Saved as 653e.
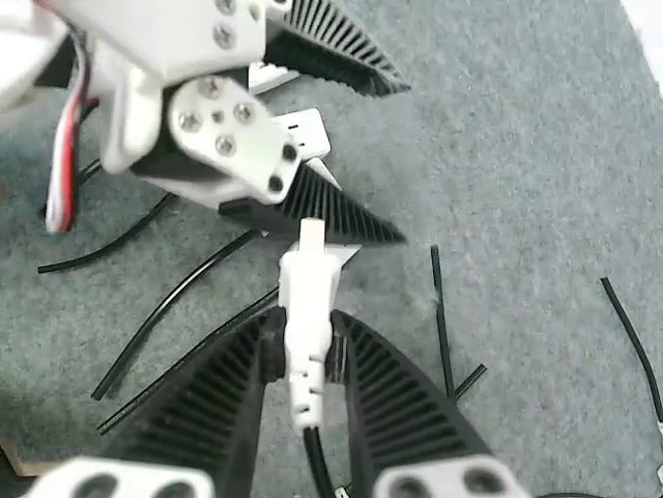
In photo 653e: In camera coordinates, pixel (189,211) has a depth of 11.2 in.
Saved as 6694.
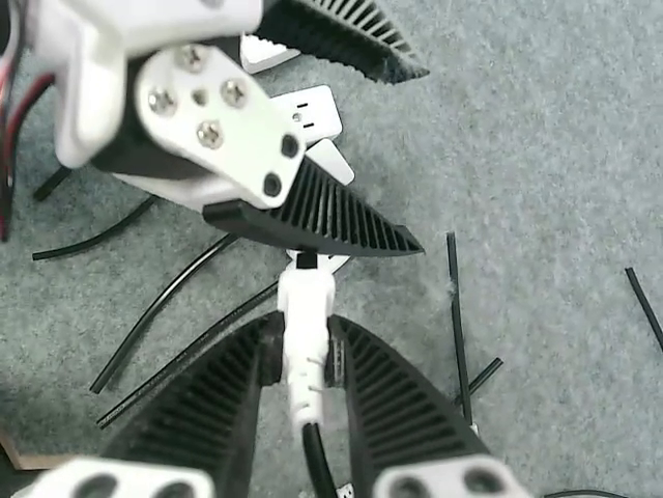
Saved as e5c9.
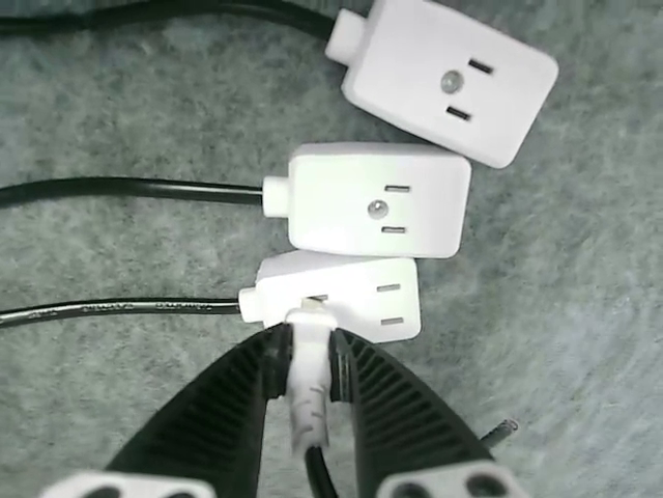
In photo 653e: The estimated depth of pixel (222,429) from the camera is 3.5 in.
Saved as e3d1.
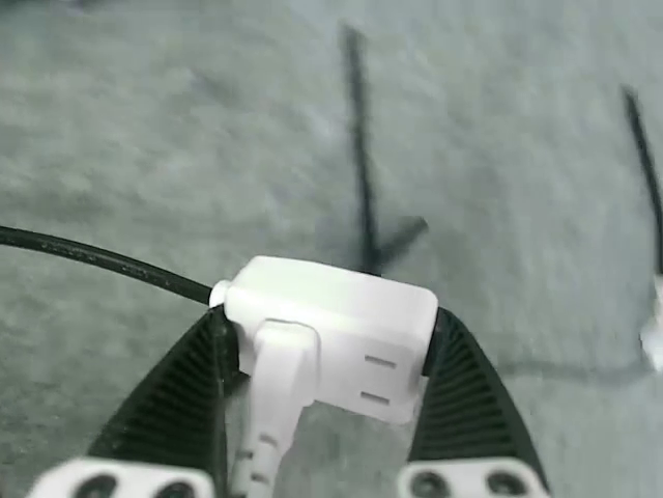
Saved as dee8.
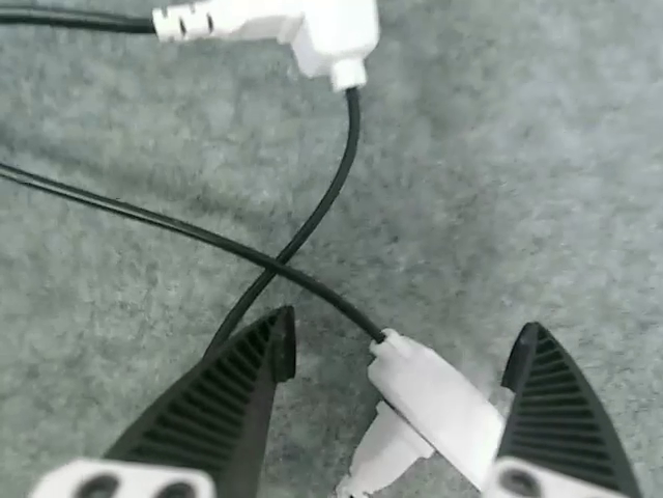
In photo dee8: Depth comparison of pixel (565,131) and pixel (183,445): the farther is pixel (565,131).
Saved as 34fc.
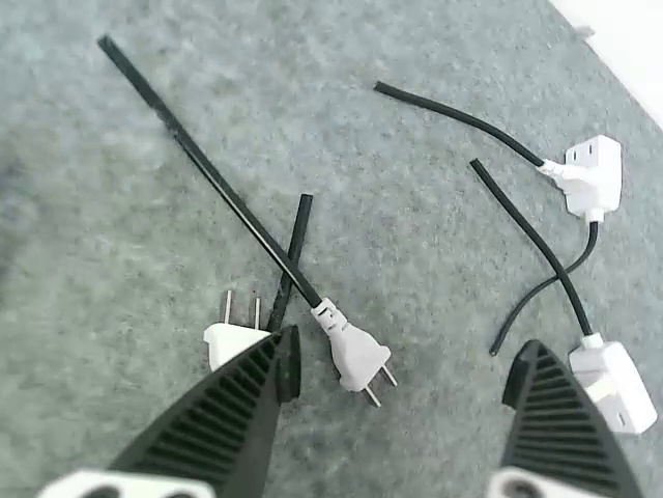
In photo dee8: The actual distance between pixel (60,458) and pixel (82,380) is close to 0.9 in.
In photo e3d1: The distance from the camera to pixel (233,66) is 7.4 in.
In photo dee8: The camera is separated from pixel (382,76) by 6.6 in.
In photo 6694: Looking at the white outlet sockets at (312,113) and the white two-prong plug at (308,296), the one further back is the white outlet sockets.
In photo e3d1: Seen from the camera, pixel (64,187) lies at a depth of 7.1 in.
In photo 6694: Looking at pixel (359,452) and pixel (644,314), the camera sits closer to pixel (359,452).
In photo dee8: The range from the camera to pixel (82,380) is 5.4 in.
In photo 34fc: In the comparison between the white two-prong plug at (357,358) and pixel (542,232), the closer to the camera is the white two-prong plug at (357,358).
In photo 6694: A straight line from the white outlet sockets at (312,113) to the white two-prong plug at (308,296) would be 6.9 in long.
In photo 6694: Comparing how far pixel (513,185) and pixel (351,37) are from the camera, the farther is pixel (513,185).
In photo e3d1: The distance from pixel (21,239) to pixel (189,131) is 3.0 in.
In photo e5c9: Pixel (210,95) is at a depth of 5.3 in.
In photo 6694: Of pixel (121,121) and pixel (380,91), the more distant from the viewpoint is pixel (380,91).
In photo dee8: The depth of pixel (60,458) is 5.3 in.
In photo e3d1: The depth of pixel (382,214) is 8.8 in.
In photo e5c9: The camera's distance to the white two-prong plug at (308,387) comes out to 4.6 in.
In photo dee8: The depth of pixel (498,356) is 7.1 in.
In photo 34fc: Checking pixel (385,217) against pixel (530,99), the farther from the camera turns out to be pixel (530,99).
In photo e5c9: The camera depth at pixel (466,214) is 6.1 in.
